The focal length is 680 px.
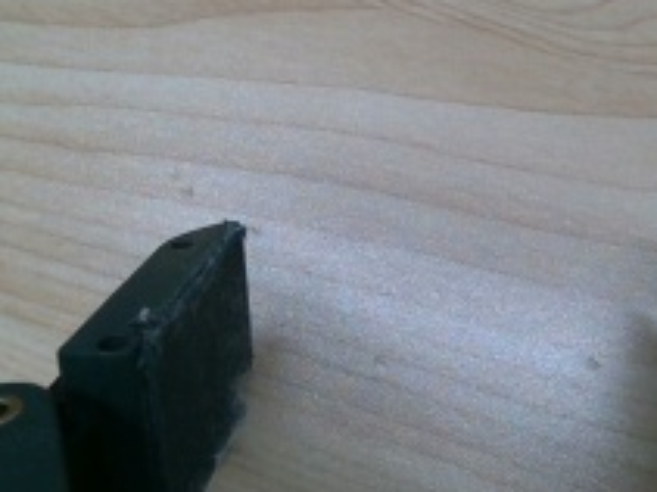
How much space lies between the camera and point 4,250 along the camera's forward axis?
0.389 ft

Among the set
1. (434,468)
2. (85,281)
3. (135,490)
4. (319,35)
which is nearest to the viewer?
(135,490)

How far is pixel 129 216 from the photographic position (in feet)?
0.391

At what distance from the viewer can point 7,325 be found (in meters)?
0.112

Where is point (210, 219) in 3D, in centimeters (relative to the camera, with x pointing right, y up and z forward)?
(-1.9, 0.4, 11.7)

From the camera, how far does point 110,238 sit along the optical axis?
0.118 metres

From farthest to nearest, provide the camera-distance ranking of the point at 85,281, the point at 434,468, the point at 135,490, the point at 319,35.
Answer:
1. the point at 319,35
2. the point at 85,281
3. the point at 434,468
4. the point at 135,490

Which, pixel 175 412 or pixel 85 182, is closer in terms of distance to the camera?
pixel 175 412

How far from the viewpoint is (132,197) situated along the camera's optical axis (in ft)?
0.397

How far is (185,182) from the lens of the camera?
12.2cm

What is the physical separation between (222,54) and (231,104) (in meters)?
0.013

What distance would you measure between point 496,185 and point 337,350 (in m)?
0.040

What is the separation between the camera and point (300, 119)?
0.126m

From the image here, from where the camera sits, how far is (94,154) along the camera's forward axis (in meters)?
0.126

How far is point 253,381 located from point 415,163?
4.7 cm

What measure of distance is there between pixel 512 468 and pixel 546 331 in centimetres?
2.2

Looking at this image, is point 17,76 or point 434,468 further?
point 17,76

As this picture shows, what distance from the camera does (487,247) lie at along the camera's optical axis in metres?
0.109

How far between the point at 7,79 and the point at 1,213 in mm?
31

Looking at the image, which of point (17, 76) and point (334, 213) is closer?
point (334, 213)

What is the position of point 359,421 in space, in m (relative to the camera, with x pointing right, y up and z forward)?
(0.005, -0.026, 0.098)

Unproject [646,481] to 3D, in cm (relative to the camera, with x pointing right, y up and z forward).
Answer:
(4.4, -3.3, 8.9)
